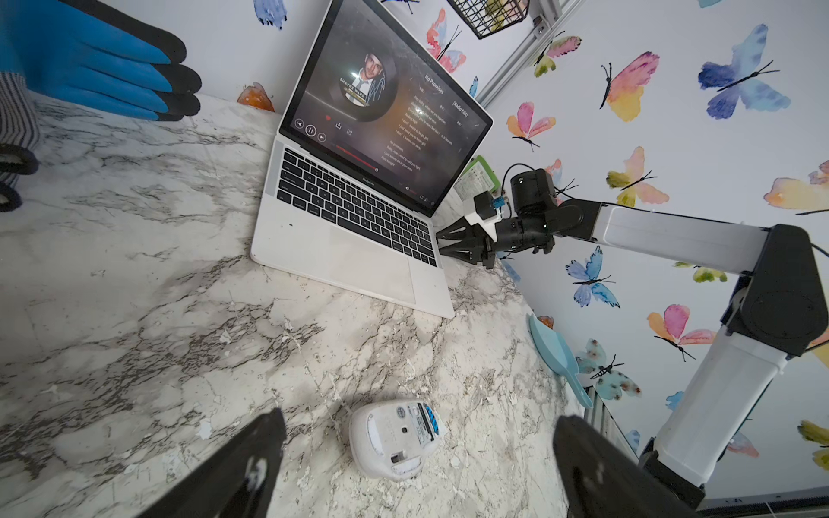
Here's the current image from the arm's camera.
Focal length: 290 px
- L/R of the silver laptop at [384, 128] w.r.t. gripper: left
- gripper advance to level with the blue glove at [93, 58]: 222 mm
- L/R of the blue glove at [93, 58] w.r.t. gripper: left
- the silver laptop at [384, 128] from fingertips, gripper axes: 53 mm to the left, then 60 mm up, then 433 mm forward
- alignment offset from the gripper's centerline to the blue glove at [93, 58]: 267 mm to the left, then 122 mm up
